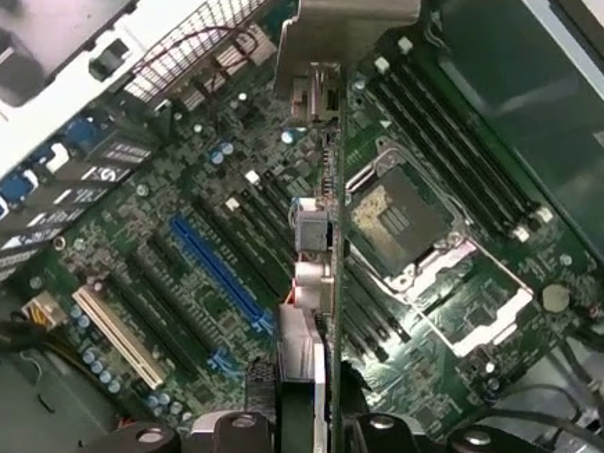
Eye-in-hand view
How far off is the spot at (288, 227) from whoever took this picture, in centimeters? Just the number. Answer: 38
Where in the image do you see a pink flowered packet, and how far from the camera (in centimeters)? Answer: pink flowered packet not found
Based on this photo, what's the distance between the spot at (184, 75) and the processor socket @ (402, 212), in centimeters? Just the number. Answer: 17
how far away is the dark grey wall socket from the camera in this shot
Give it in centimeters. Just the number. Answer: not in the image
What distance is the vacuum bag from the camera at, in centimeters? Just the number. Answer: vacuum bag not found
